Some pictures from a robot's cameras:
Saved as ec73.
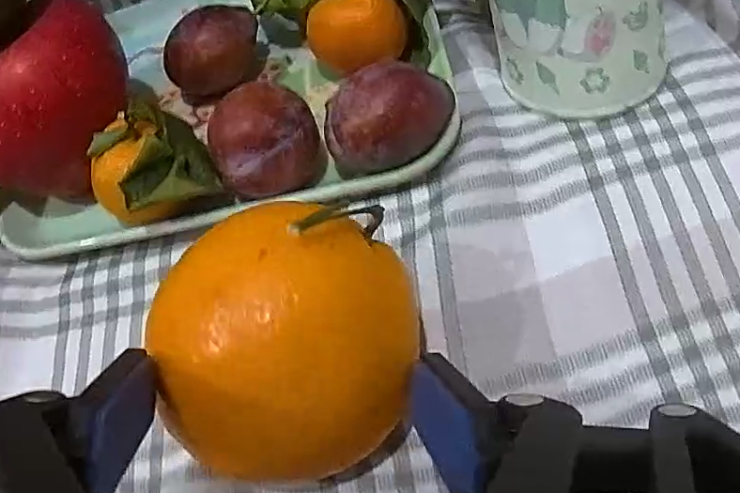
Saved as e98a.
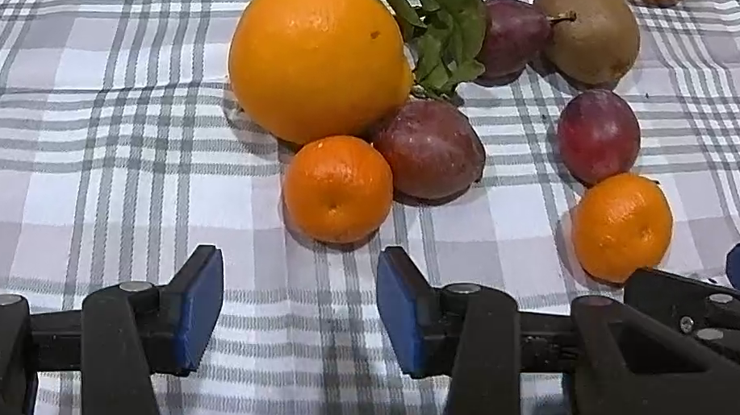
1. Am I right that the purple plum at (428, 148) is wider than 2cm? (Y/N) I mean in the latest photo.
Y
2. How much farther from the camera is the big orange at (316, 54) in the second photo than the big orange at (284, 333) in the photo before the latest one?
8.3cm
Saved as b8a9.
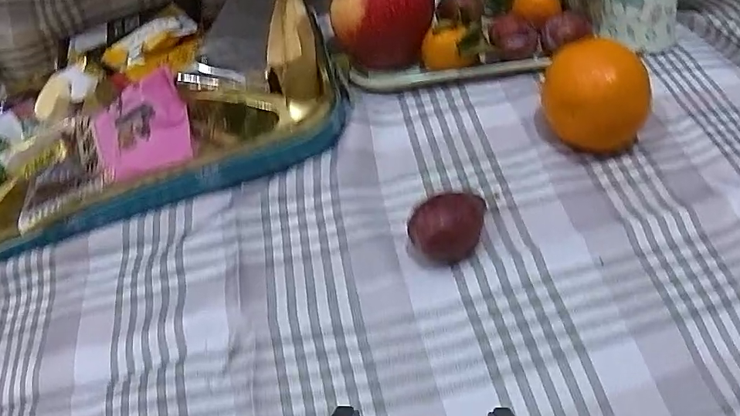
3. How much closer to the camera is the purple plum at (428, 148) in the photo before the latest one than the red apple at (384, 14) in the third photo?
13.8cm
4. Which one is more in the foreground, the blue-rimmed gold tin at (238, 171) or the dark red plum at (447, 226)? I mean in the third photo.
the dark red plum
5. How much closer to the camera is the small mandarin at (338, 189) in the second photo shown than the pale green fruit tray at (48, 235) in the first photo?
6.4cm
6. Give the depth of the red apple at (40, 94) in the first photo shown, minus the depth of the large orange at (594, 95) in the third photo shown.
-7.5cm
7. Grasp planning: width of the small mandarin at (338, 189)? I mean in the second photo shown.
~4.0cm
